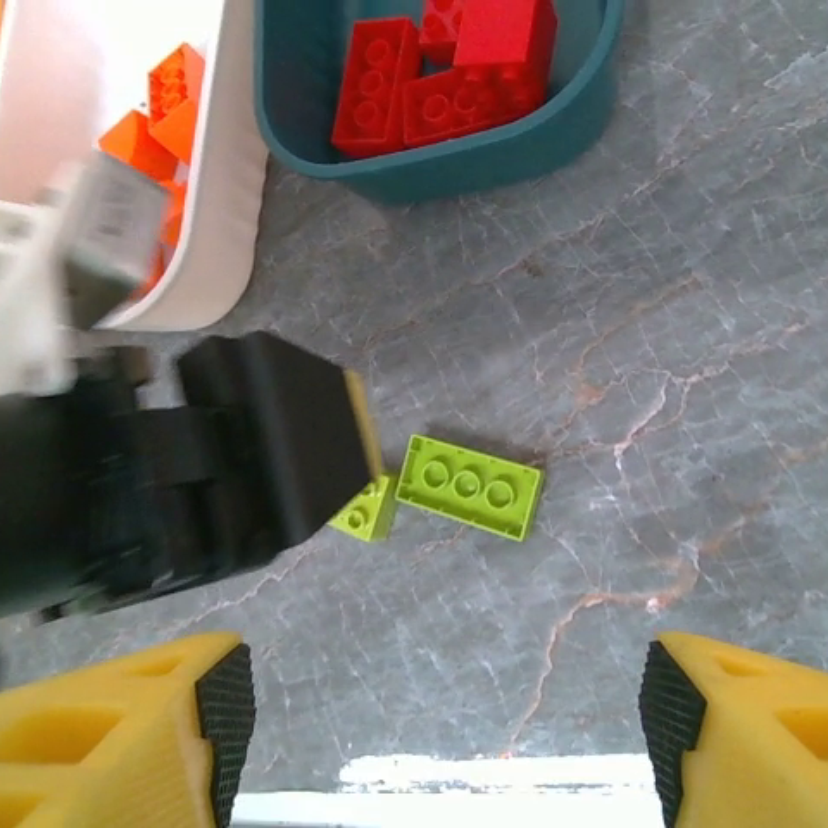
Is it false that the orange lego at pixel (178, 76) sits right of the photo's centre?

Yes

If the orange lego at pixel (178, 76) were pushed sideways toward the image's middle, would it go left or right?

Right

